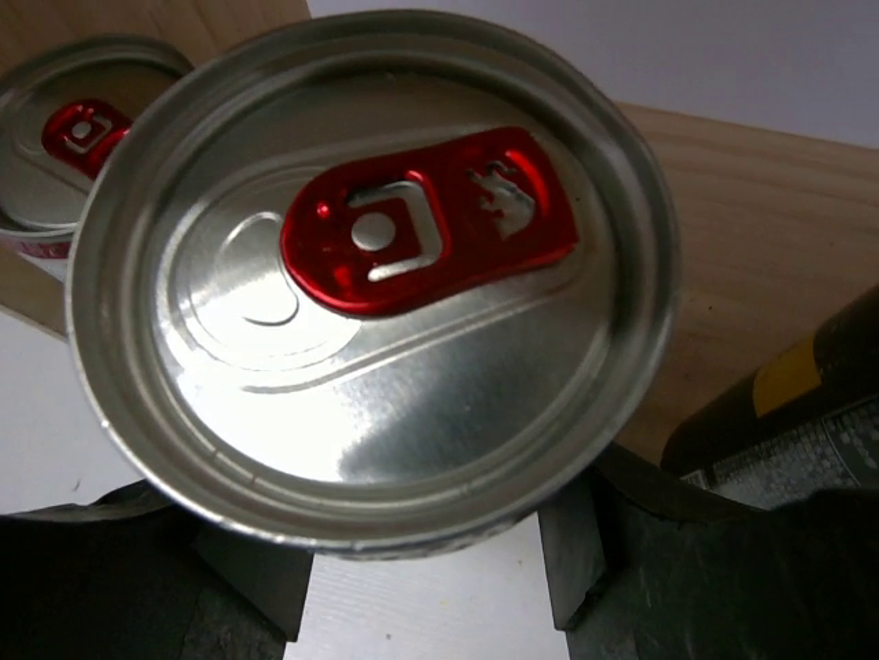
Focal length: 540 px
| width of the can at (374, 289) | 0.082 metres |
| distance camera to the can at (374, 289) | 0.071 metres |
